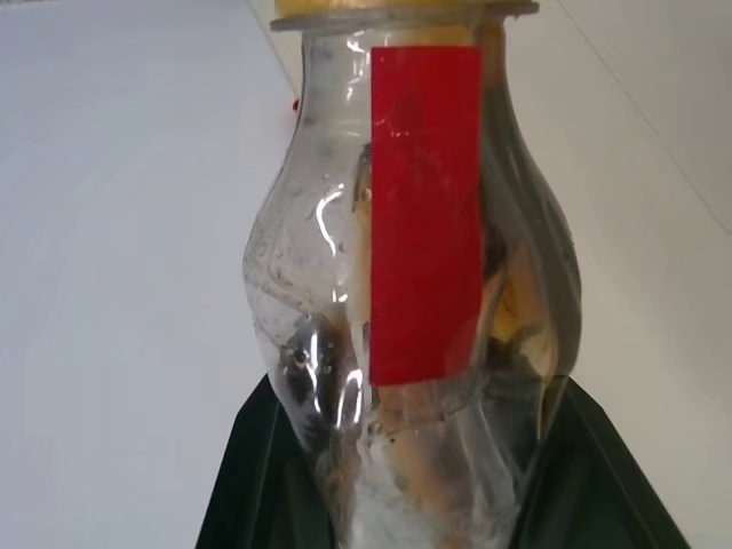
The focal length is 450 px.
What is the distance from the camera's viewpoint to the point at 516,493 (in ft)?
0.229

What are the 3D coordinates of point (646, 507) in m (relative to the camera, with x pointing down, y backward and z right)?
(0.031, -0.059, 0.038)

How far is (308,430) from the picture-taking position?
0.067m

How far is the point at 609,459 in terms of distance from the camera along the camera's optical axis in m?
0.065

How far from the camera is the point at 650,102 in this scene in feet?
0.811

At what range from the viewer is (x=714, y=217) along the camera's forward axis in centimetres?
23.5

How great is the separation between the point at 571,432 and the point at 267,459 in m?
0.046

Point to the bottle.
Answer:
[423, 287]

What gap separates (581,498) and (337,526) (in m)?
0.038

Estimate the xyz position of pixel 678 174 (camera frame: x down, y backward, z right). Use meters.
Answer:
(-0.056, -0.243, 0.171)

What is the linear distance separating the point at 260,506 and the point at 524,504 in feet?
0.133

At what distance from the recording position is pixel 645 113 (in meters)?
0.252

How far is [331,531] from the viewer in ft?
0.210

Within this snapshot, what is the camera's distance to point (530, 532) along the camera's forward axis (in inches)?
2.72
